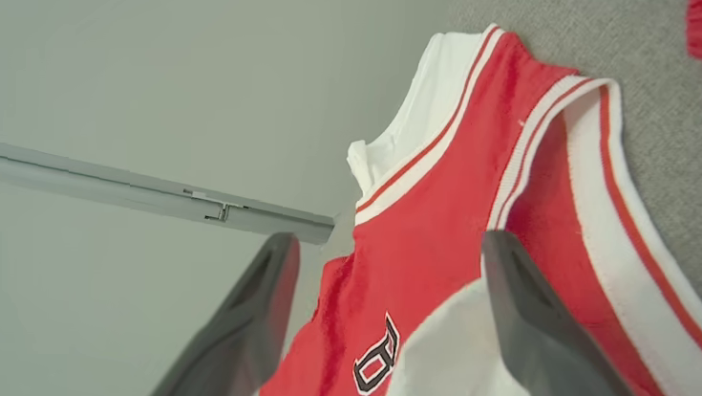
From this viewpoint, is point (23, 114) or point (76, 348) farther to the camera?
point (76, 348)

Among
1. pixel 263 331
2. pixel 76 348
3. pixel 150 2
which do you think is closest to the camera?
pixel 263 331

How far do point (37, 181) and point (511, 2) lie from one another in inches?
26.05

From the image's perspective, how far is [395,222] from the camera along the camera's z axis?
26.0cm

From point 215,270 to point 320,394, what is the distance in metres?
0.555

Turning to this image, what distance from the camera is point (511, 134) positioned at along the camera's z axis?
0.609 feet

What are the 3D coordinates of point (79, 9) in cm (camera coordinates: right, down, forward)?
(-30.1, -21.0, 53.0)

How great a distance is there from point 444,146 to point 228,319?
18.1cm

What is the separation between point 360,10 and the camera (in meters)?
0.580

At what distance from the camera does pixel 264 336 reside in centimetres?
8.5

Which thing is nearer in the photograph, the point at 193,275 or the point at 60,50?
the point at 60,50

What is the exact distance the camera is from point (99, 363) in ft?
3.018

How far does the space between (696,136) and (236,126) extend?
59.8cm

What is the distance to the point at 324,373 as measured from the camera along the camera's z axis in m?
0.306

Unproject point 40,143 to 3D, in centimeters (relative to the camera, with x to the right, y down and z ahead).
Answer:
(-40.0, -7.0, 61.8)

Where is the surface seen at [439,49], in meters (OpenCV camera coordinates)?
(0.054, -0.090, 0.282)

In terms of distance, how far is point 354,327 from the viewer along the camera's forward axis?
0.955ft

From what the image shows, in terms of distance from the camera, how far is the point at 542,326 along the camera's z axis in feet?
0.254

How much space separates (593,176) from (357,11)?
0.488 m

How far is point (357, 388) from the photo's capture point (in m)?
0.271

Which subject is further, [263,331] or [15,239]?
[15,239]

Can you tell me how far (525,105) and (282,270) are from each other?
0.129 m

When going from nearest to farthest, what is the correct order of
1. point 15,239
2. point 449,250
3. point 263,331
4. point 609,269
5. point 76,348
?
1. point 263,331
2. point 609,269
3. point 449,250
4. point 15,239
5. point 76,348
